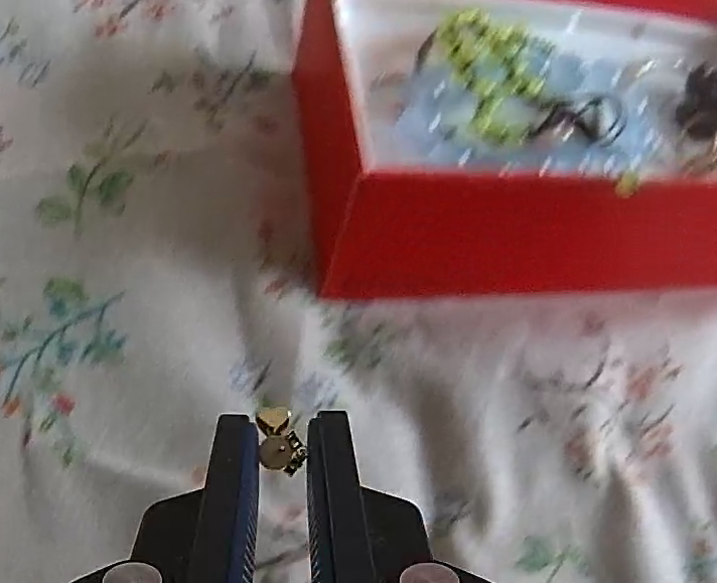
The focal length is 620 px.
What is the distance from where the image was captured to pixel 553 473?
19.5 cm

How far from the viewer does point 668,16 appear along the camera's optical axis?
24.5cm

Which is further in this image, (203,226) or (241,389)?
(203,226)

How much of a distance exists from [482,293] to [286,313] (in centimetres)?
5.9

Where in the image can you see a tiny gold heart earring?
(275,418)

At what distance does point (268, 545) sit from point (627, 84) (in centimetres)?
18.3

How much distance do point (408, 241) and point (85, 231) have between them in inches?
3.52

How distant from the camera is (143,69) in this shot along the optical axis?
0.23m

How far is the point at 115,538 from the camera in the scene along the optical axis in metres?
0.16

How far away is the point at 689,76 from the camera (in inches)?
9.07

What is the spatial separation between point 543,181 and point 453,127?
0.03 m

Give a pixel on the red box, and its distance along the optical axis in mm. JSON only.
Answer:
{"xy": [572, 241], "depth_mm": 196}

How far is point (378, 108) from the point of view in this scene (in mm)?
192

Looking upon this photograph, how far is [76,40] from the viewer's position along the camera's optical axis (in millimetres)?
230

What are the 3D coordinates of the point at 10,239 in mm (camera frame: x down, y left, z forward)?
(-14, 97, 190)

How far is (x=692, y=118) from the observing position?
229mm

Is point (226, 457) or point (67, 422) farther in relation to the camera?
point (67, 422)

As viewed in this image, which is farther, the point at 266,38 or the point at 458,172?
the point at 266,38

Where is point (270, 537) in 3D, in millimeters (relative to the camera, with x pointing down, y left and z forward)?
(59, 20, 168)
